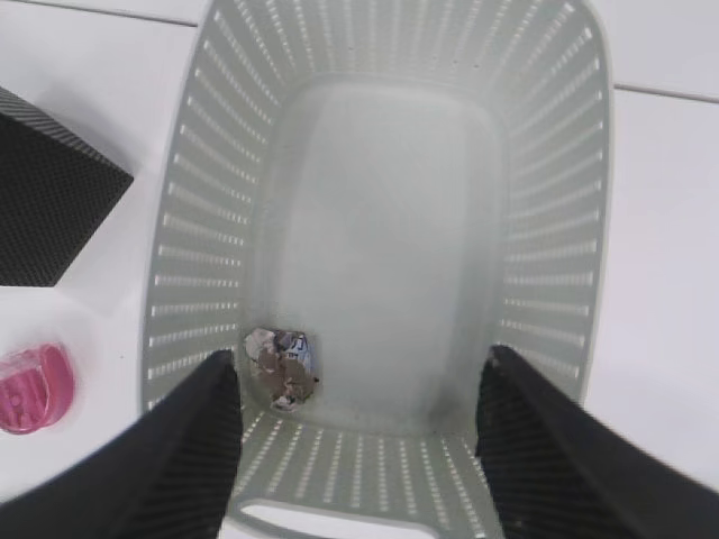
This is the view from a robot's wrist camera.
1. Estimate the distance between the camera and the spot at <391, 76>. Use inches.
11.2
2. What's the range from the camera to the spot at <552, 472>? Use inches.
3.1
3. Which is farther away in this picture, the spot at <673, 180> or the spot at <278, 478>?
spot at <673, 180>
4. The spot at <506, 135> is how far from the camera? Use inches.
10.9
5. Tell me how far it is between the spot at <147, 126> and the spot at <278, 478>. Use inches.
7.6
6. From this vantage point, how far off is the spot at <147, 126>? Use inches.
11.6
